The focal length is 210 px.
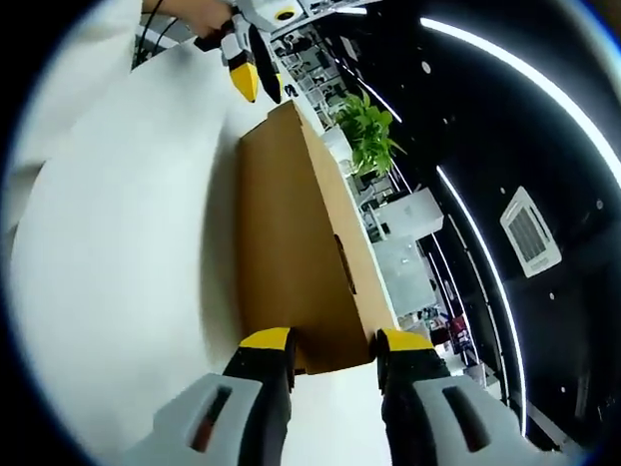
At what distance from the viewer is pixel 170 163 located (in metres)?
0.143

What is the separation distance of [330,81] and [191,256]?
647.8cm

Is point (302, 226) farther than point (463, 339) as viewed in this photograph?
No

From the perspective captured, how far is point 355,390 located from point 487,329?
6074mm

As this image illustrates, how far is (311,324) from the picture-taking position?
0.114 meters

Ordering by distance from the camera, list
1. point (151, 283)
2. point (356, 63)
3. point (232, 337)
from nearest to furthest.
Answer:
point (151, 283) < point (232, 337) < point (356, 63)

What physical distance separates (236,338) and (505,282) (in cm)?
417.4

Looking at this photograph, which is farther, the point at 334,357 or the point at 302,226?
the point at 302,226

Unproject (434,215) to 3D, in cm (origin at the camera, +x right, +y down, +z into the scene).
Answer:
(327.9, -49.0, 487.3)

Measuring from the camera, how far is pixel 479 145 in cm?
202.3

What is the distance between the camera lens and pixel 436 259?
5263mm

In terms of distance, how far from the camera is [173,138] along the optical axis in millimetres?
152

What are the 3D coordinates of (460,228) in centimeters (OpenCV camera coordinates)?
(356.8, -13.1, 409.7)

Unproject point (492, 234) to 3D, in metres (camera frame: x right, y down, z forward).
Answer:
(3.017, 0.024, 2.531)

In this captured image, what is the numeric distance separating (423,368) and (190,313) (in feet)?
0.444

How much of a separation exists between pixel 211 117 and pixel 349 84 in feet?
20.693

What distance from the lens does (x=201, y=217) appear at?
0.529 feet

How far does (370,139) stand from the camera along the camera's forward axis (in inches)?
28.31

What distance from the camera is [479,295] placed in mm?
3871

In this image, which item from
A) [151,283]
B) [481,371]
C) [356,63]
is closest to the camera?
[151,283]

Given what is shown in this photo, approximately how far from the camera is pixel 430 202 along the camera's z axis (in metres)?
4.917

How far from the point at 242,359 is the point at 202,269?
8.9 cm

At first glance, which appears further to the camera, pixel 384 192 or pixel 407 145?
pixel 384 192
